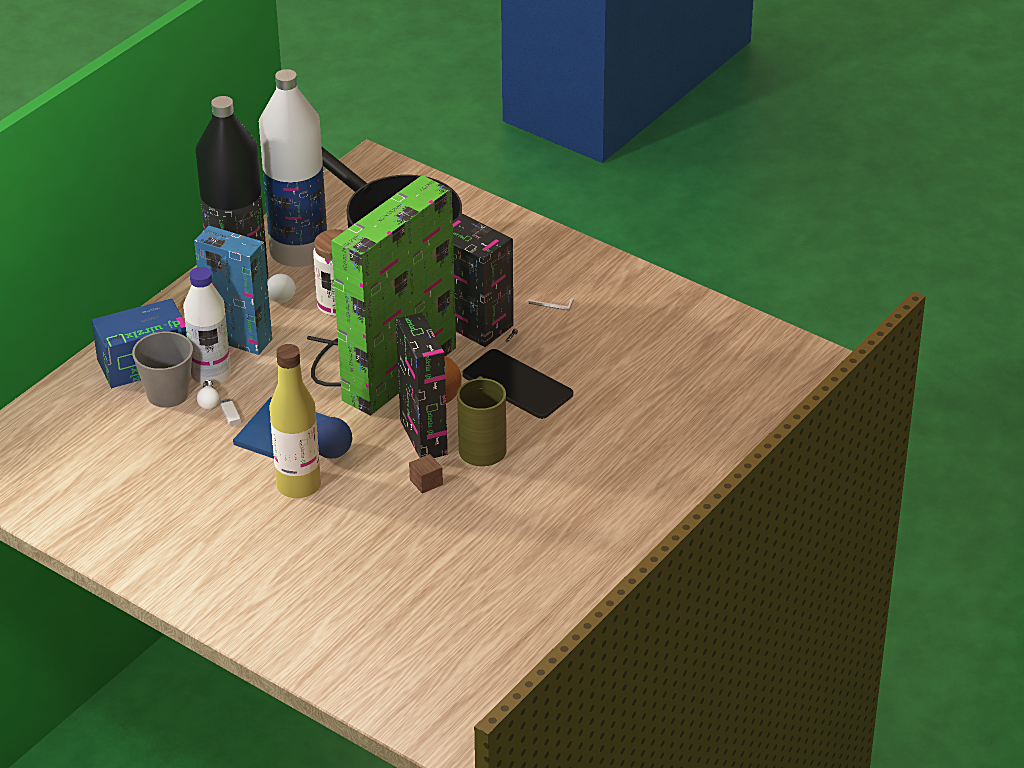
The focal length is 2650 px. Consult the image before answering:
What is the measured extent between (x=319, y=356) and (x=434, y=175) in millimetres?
470

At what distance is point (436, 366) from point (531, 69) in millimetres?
2240

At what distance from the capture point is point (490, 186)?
5609 mm

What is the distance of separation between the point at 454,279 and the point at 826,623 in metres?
0.736

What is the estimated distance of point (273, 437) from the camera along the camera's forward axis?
350.0 centimetres

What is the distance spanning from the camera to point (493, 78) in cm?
592.2

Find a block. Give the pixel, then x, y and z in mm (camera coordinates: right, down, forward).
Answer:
(426, 473), at (-114, 120, 3536)

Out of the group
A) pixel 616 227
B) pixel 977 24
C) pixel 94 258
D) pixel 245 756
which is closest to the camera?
pixel 94 258

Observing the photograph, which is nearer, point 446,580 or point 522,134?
point 446,580

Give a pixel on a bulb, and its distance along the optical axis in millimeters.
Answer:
(207, 395), 3669 millimeters

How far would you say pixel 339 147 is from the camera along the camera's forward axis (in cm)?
572.3

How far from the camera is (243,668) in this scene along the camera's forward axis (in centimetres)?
332.0

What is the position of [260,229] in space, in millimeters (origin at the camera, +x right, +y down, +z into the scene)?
(-365, -224, 3840)

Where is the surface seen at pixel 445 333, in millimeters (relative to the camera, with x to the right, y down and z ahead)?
(-94, -71, 3746)

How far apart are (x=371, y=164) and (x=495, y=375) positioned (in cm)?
55.8

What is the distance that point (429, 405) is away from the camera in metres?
3.543

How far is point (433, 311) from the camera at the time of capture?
369.6cm

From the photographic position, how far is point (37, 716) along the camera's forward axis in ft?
14.398

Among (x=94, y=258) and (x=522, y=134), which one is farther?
(x=522, y=134)
